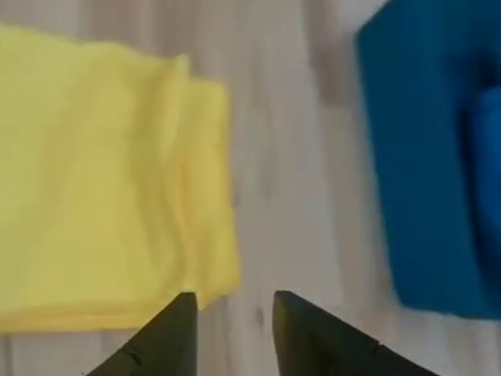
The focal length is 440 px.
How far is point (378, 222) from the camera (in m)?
0.333
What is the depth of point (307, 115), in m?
0.317
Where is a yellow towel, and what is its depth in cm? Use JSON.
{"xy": [14, 188], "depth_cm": 21.7}
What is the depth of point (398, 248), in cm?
32.5
